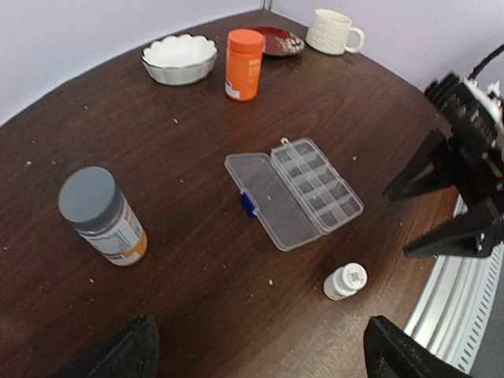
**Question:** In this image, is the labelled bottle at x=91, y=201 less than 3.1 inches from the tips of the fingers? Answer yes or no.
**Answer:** No

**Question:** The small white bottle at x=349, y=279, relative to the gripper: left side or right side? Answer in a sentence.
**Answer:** I'd say right.

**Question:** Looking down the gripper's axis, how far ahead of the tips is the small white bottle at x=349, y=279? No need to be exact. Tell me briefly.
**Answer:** 4 inches from the fingertips.

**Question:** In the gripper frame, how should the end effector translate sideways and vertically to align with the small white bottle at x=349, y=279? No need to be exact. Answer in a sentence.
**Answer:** Shift 3 inches to the right and 3 inches down.

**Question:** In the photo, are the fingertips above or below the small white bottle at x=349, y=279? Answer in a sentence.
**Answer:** The fingertips appear below the small white bottle at x=349, y=279 in the photo.

